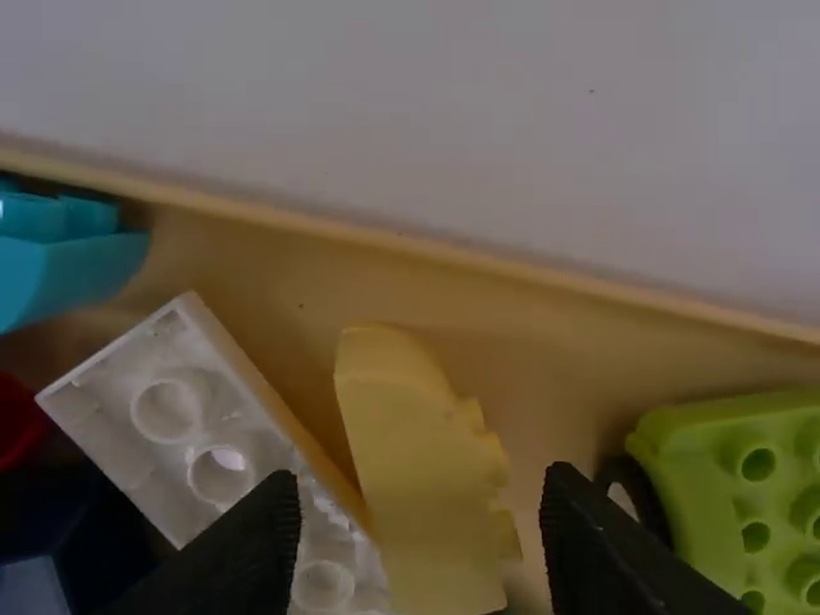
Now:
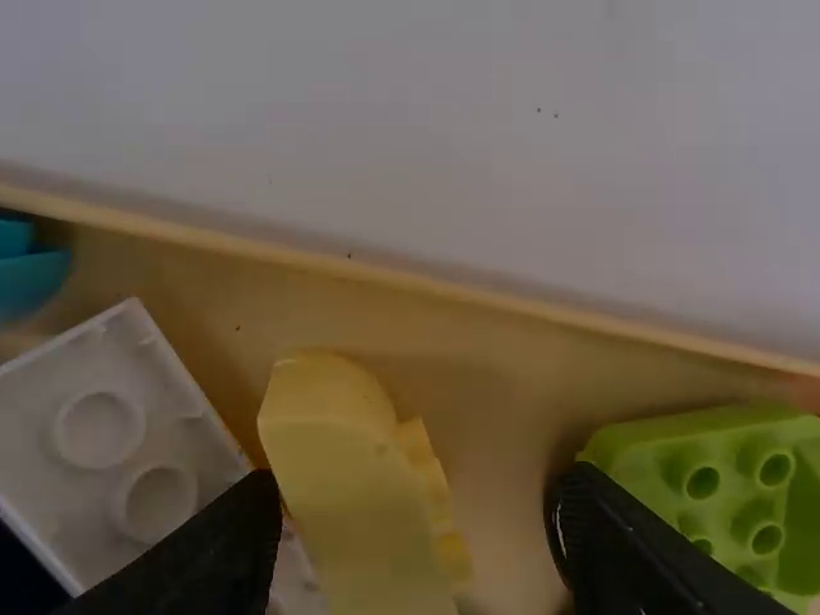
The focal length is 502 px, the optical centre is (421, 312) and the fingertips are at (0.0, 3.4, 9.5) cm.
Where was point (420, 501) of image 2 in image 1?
[480, 474]
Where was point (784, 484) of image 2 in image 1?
out of view
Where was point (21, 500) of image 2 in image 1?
[114, 463]
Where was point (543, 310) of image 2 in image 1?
[595, 286]
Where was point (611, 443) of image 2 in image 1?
[662, 425]
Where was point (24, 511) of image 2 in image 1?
[118, 471]
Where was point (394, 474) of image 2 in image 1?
[458, 442]
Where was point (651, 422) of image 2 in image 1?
[702, 405]
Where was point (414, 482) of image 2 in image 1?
[476, 452]
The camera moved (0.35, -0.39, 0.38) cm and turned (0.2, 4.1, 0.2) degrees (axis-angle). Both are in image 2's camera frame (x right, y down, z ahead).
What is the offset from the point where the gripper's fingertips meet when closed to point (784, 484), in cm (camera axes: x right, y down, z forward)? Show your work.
Same point in image 1: out of view, so can't triangulate
Depth by eye ≈ 10.5 cm
Right of the camera = (x - centre x) * depth / focal length = (784 - 421) * 10.5 / 502 = 7.6 cm
Down from the camera = (y - centre y) * depth / focal length = (484 - 312) * 10.5 / 502 = 3.6 cm
Offset = (right, down, depth) - fingertips = (7.6, 3.6, 10.5) - (0.0, 3.4, 9.5) = (7.6, 0.2, 1.0) cm
Between the fingers? no
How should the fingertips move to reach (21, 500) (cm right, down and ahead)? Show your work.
Same point in image 1: (114, 463)
Lens distortion: small
With the camera's turn undone = (114, 463) rotated by (-0.2, -4.1, -0.2) degrees = (62, 473)
Shift in x = 62 - 21 = 41 px
Pixels from centre = 62 - 421 = -359 px
Depth = (focal length * move right - pixels from centre * move ahead) / shift = (502 * 0.35 - (-359) * 0.38) / 41 = (175.7 - (-136.42)) / 41 = 312.12 / 41 = 7.6 cm
Right of the camera = (x - centre x) * depth / focal length = (21 - 421) * 7.6 / 502 = -6.1 cm
Down from the camera = (y - centre y) * depth / focal length = (500 - 312) * 7.6 / 502 = 2.8 cm
Offset = (right, down, depth) - fingertips = (-6.1, 2.8, 7.6) - (0.0, 3.4, 9.5) = (-6.1, -0.6, -1.9) cm
Between the fingers? no
